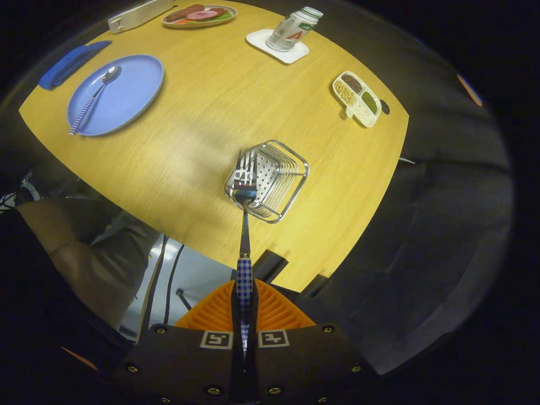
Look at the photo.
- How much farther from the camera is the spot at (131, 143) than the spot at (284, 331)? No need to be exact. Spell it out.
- Seventeen centimetres.
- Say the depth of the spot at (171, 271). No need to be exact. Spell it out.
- One hundred three centimetres.
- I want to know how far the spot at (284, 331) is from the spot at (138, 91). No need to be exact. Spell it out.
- Forty-one centimetres.
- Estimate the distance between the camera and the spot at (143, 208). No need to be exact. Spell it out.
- Twenty-six centimetres.
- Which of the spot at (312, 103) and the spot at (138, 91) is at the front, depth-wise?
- The spot at (138, 91).
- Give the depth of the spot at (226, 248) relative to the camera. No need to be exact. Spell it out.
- Thirty-three centimetres.
